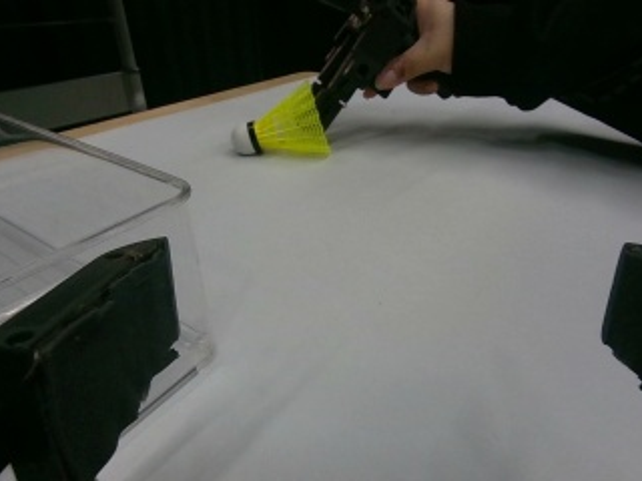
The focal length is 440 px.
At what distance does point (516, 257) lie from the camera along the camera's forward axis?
254 mm

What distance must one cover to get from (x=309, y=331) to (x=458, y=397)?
71mm

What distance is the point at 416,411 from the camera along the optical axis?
16.7 cm

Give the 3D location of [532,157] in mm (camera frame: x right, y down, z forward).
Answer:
(195, -77, 389)

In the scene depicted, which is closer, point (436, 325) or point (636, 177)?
point (436, 325)

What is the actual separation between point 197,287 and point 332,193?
17.4 centimetres

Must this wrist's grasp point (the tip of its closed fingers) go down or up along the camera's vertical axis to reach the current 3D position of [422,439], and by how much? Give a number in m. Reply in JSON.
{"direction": "down", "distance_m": 0.066}

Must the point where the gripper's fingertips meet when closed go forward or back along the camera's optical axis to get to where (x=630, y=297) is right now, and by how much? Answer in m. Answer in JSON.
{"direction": "back", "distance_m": 0.034}

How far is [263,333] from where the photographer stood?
20.3 cm

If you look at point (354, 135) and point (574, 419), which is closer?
point (574, 419)

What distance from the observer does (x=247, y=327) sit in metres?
0.207

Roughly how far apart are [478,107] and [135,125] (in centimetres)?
39.1

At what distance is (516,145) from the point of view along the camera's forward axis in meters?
0.411

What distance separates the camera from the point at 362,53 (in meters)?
0.350

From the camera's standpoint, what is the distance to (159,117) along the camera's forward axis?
18.98 inches

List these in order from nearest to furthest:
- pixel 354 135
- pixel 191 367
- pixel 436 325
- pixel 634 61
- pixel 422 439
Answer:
pixel 422 439 → pixel 191 367 → pixel 436 325 → pixel 634 61 → pixel 354 135

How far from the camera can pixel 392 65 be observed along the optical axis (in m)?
0.363

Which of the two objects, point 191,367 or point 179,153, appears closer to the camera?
point 191,367

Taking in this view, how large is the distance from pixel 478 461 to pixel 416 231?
155mm

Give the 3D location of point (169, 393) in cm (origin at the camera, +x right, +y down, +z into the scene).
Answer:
(-5.9, 6.0, 17.5)

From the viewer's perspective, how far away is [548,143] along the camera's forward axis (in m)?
0.419

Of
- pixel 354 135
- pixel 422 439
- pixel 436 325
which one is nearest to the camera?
pixel 422 439

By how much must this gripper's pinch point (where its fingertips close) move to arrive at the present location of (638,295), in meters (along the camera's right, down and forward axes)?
(0.042, 0.003, -0.037)

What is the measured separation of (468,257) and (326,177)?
0.460 ft

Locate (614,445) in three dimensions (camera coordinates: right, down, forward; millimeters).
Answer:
(109, 76, 153)

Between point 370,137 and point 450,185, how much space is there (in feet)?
0.402

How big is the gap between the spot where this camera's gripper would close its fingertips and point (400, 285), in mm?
123
